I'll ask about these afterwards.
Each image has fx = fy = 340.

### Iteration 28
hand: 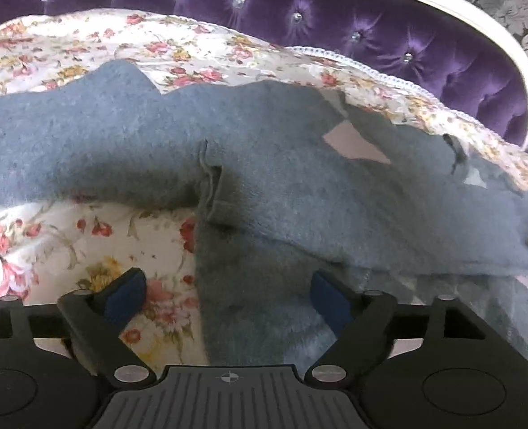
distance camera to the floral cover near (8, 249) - 12.1 centimeters
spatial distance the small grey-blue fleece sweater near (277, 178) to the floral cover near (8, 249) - 15.5 centimeters

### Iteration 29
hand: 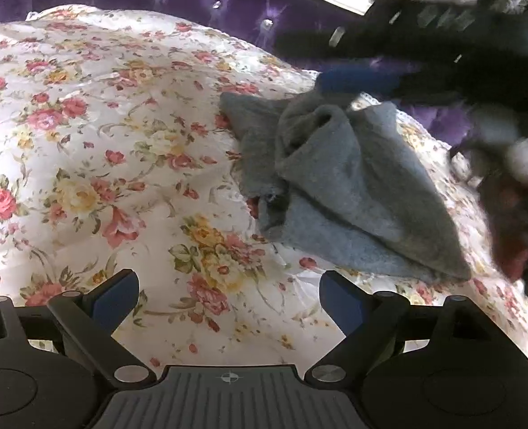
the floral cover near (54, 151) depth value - 17.8 centimeters
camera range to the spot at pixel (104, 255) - 15.5 centimeters
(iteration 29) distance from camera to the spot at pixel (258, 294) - 17.8 centimeters
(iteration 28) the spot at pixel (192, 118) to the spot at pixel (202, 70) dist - 10.6 centimeters
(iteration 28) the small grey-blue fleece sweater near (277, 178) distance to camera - 20.2 centimeters
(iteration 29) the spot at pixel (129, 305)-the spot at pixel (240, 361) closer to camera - the spot at pixel (129, 305)
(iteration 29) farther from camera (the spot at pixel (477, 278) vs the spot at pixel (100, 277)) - the spot at pixel (477, 278)
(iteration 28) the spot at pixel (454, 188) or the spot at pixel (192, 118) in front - the spot at pixel (192, 118)
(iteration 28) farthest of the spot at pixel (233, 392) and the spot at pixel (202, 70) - the spot at pixel (202, 70)
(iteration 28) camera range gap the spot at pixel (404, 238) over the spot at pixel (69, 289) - 8.1 centimeters
